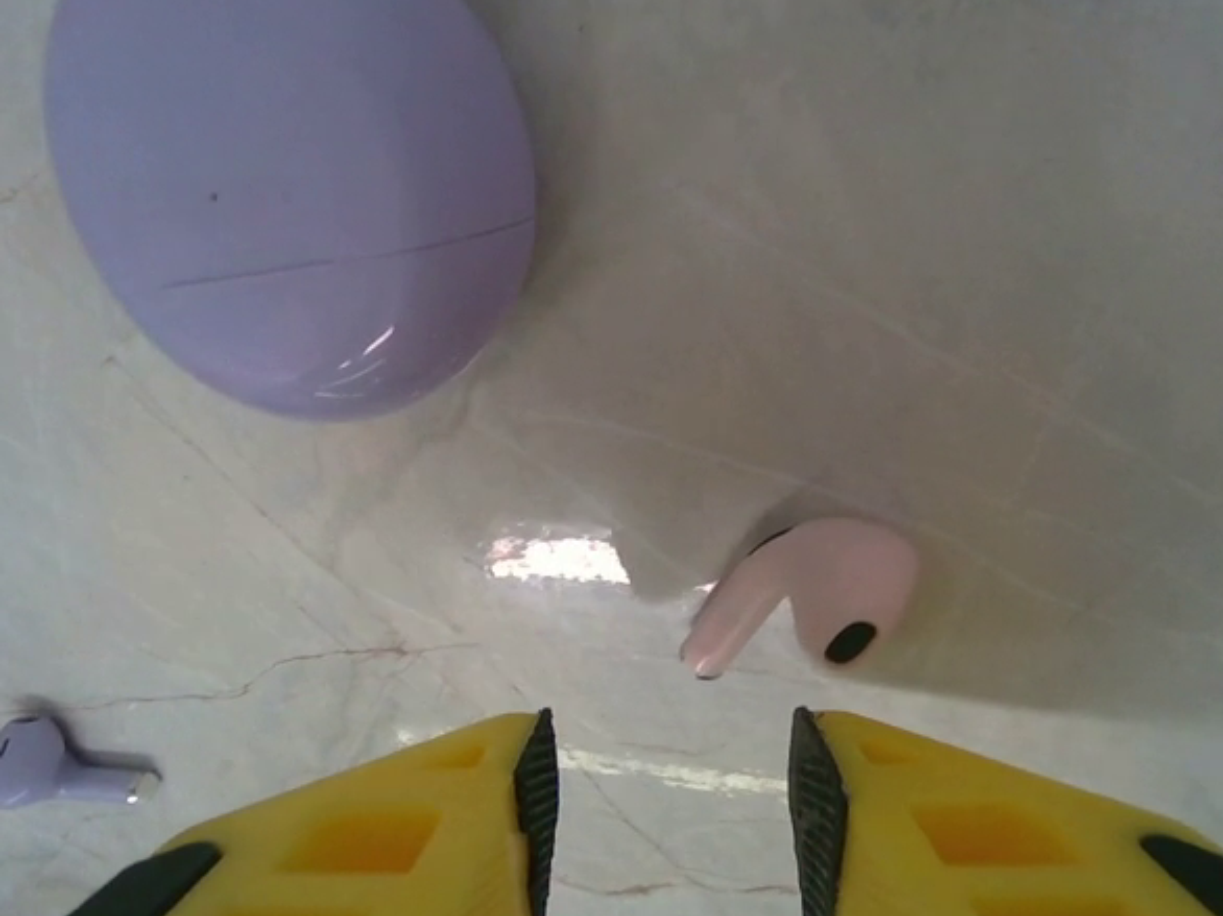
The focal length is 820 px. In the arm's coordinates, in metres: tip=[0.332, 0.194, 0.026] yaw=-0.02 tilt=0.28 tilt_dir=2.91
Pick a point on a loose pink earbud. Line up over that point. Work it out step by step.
Loose pink earbud: pixel (814, 593)
Where the gripper would land: (700, 676)
Error right in the picture ≈ 0.015 m
Error up in the picture ≈ 0.021 m
Picture right, in the arm's axes = (cos(yaw), sin(yaw)) = (cos(-0.02), sin(-0.02)) = (1.000, -0.020)
Picture up, in the arm's axes = (-sin(yaw), cos(yaw)) = (0.020, 1.000)
Move = error right × picture right + error up × picture up = 0.015 × (1.000, -0.020) + 0.021 × (0.020, 1.000) = (0.015, 0.021) m
New position = tip + move = (0.332, 0.194) + (0.015, 0.021) = (0.347, 0.215) m
Distance to move = √(0.015² + 0.021²) = 0.026 m
Already lined up (within 0.02 m)? 0.026 ≥ 0.02, so no
